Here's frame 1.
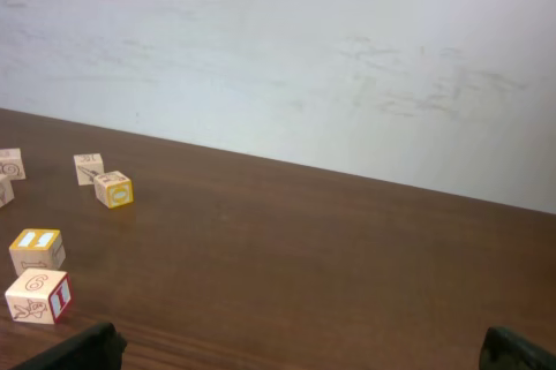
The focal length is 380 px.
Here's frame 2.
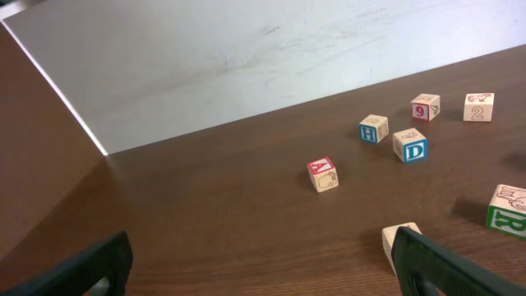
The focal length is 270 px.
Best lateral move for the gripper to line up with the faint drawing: right.
